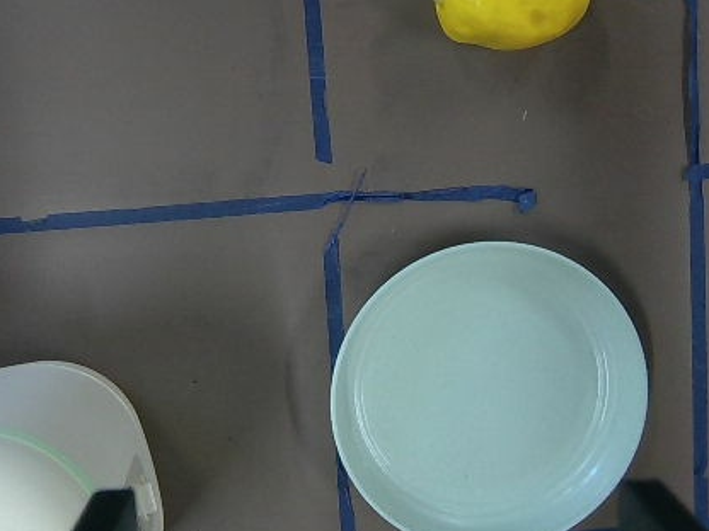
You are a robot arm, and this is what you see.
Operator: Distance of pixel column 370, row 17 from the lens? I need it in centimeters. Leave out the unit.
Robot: 48
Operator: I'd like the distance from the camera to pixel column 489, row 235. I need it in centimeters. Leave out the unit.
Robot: 51
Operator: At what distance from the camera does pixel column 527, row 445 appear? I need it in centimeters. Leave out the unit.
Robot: 53
